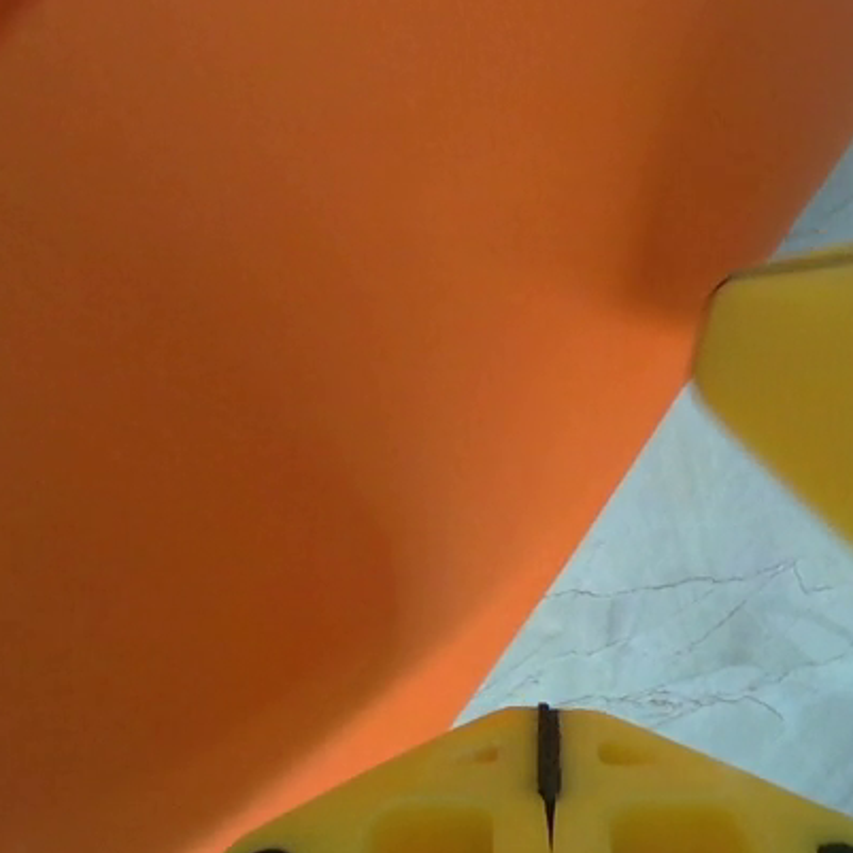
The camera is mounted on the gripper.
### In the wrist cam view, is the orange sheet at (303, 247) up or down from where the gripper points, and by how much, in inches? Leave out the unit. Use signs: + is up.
+2.1

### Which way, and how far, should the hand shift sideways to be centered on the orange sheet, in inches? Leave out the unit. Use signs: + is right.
-1.0

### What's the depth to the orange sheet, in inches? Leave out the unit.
3.4

